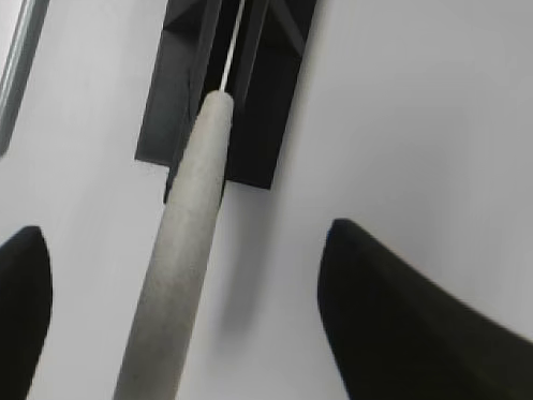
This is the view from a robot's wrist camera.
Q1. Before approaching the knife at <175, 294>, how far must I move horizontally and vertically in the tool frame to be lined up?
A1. 0.3 centimetres left; 2.9 centimetres down

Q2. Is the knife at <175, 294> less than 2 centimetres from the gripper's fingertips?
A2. No

